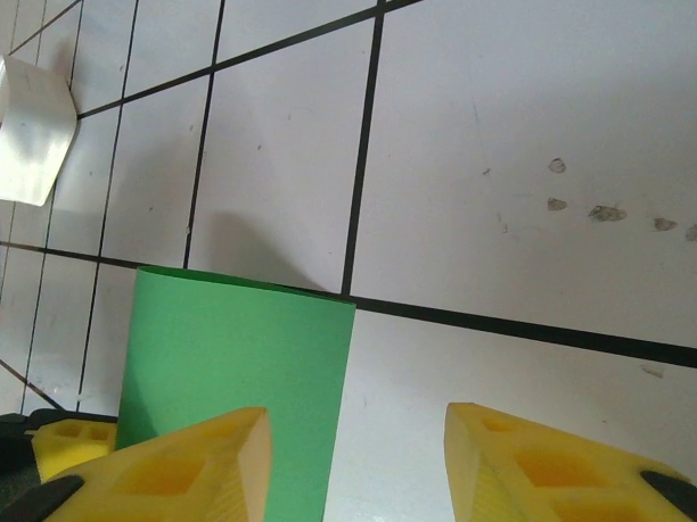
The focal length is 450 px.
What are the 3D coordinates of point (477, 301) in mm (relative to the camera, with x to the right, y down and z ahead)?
(34, 11, 120)

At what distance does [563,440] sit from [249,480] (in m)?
0.05

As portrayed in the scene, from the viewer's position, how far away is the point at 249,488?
0.254 feet

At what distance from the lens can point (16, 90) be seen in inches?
11.82

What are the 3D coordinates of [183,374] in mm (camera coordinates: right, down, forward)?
(-56, 39, 152)

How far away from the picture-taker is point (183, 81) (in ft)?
0.77

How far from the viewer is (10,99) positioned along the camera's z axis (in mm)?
295

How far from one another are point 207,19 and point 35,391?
284 millimetres

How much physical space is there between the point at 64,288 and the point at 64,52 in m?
0.20

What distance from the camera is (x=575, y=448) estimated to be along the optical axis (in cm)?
6.9

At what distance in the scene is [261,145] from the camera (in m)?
0.19

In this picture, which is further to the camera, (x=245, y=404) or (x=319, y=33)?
(x=319, y=33)

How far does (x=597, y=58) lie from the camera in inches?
4.25

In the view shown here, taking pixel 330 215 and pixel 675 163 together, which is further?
pixel 330 215

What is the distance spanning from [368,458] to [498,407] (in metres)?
0.04

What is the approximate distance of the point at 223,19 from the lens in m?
0.21

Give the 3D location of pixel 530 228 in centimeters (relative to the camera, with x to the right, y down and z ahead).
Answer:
(4.6, -0.8, 11.4)

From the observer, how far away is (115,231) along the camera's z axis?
10.47 inches

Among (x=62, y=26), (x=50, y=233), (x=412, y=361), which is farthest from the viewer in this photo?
(x=62, y=26)

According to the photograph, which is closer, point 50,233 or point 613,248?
point 613,248

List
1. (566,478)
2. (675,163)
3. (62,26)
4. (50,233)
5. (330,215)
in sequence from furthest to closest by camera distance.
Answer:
1. (62,26)
2. (50,233)
3. (330,215)
4. (675,163)
5. (566,478)

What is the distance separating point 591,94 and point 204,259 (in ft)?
0.53

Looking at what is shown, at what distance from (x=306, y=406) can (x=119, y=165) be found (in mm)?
208
